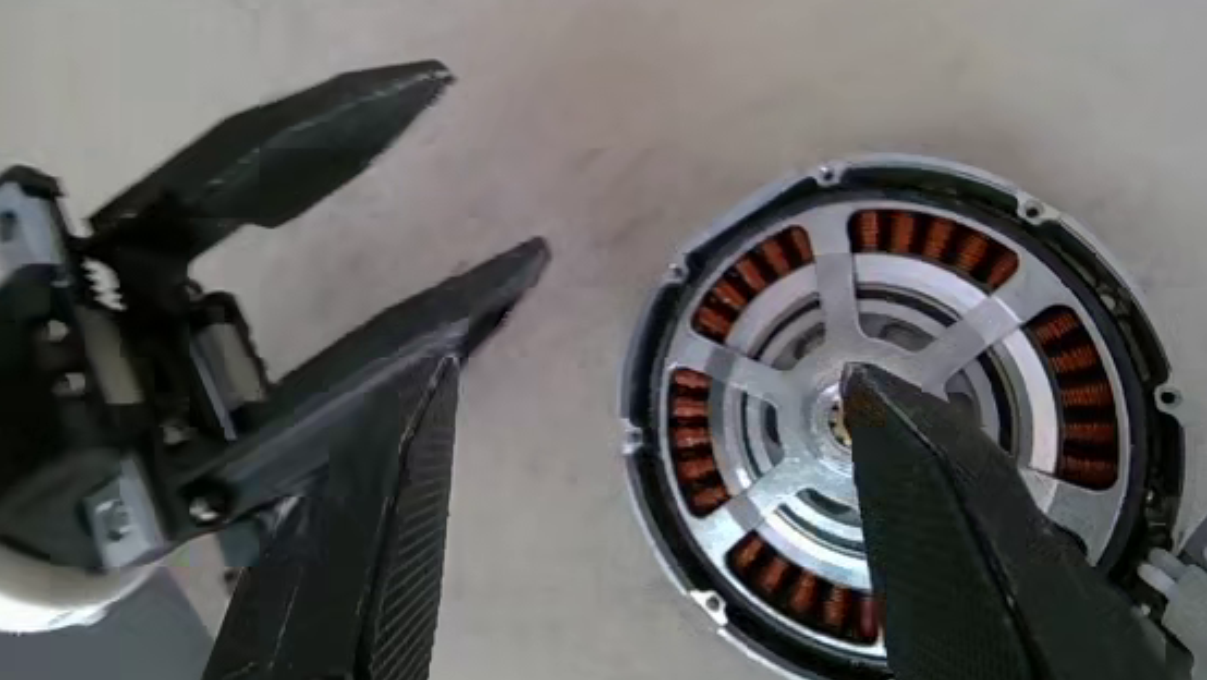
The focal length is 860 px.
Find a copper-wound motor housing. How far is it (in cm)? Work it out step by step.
Position in the image: (922, 269)
Endpoints: (648, 530), (1135, 296)
Apparent span = sqrt((1135 - 648)^2 + (530 - 296)^2) = 540 px
Physical span ≈ 9.1 cm
Depth = focal length * physical span / apparent span = 860 * 9.1 / 540 = 14.5 cm
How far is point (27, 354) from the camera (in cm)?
13.8
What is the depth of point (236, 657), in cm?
6.4
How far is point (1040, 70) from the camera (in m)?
0.174
